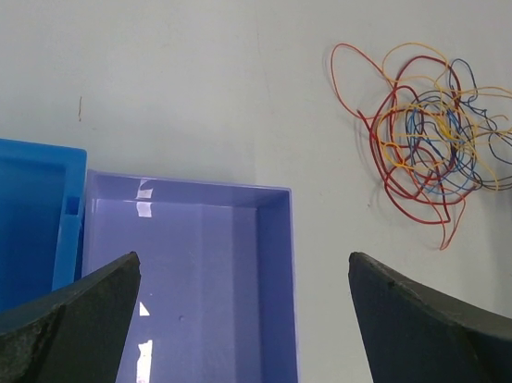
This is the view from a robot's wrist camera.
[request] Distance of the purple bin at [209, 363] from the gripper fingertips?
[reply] About 0.220 m.
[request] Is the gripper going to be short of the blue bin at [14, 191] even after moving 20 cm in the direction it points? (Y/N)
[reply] N
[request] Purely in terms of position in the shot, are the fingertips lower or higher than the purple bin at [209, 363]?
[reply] The fingertips are higher in the shot.
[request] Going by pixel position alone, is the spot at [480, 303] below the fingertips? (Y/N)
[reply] Y.
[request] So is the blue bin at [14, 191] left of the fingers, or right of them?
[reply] The blue bin at [14, 191]? left.
